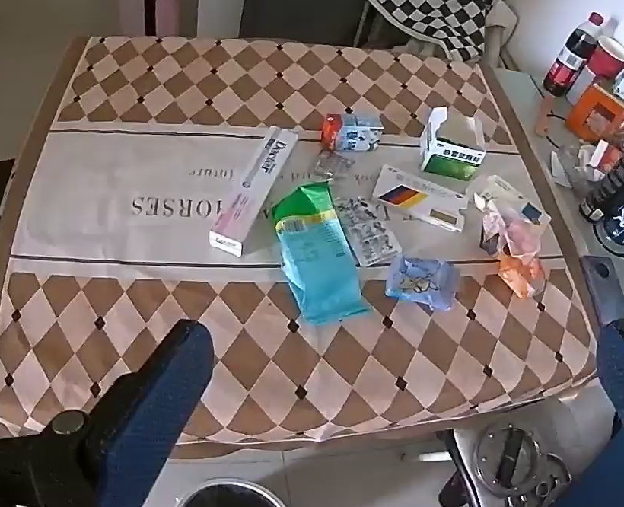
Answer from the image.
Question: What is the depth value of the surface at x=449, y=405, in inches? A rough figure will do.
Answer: 22 in.

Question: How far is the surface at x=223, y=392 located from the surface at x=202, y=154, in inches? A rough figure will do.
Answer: 14 in.

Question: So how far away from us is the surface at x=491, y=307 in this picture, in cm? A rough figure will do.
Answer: 62 cm.

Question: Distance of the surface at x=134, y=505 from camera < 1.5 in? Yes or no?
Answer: No.

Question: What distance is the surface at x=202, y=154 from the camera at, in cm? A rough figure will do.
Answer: 69 cm.

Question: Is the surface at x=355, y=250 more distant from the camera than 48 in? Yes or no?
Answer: No.

